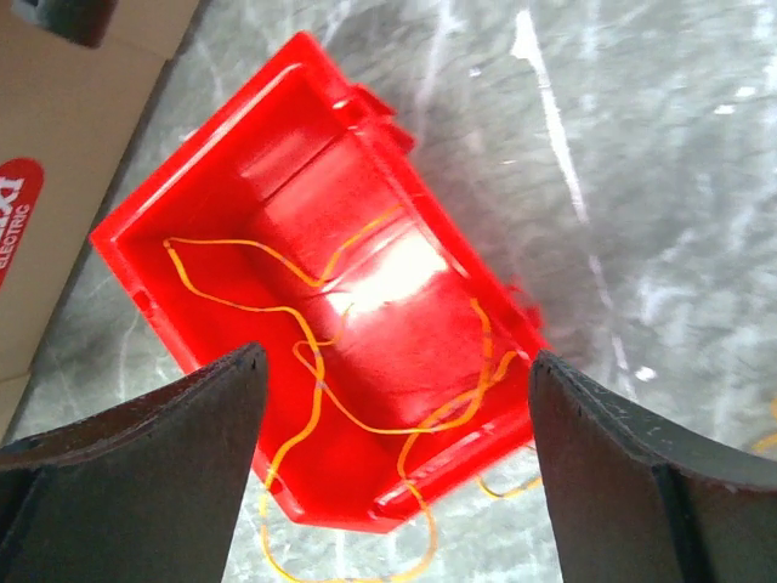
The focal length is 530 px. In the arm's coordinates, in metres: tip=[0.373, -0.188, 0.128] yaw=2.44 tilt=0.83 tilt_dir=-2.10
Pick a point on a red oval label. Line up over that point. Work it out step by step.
Red oval label: pixel (11, 191)
Going straight down, the gripper lands at: (449, 314)
Gap right in the picture ≈ -0.184 m
Gap up in the picture ≈ 0.055 m
Picture right, in the arm's axes = (cos(yaw), sin(yaw)) = (cos(2.44), sin(2.44)) = (-0.764, 0.645)
Picture up, in the arm's axes = (-sin(yaw), cos(yaw)) = (-0.645, -0.764)
Move = gap right * picture right + gap up * picture up = -0.184 * (-0.764, 0.645) + 0.055 * (-0.645, -0.764) = (0.105, -0.161) m
Goal = tip + move = (0.373, -0.188) + (0.105, -0.161) = (0.478, -0.349) m
Distance to move = sqrt(0.105^2 + (-0.161)^2) = 0.192 m
Lined up to begin with (within 0.02 m)? 0.192 >= 0.02, so no
